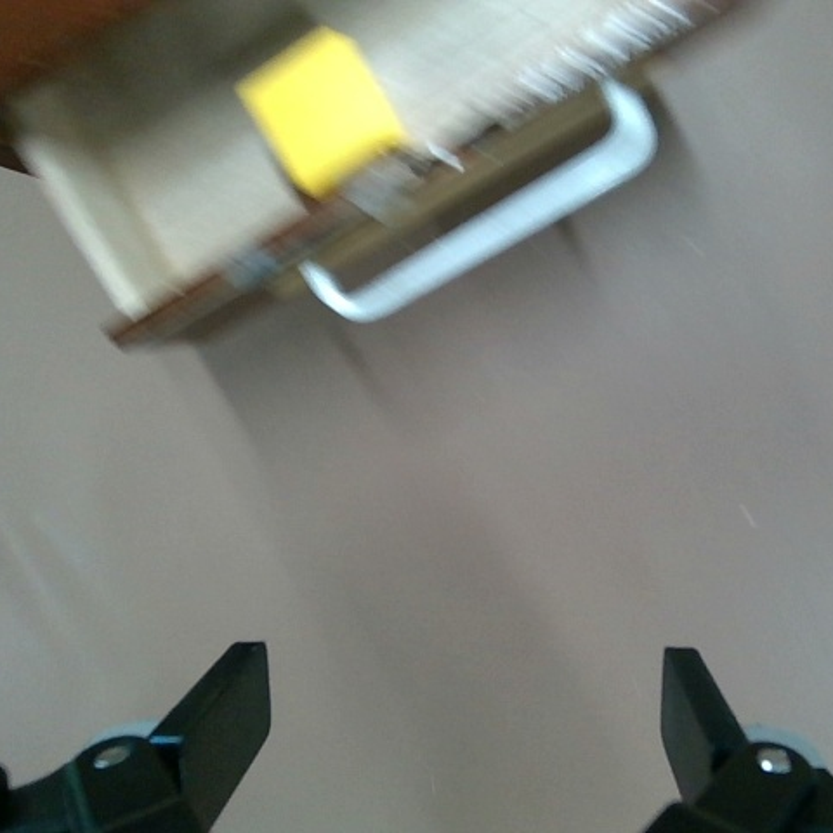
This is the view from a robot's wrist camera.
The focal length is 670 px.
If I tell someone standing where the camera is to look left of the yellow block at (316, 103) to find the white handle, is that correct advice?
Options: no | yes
no
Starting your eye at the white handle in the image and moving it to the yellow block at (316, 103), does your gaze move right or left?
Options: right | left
left
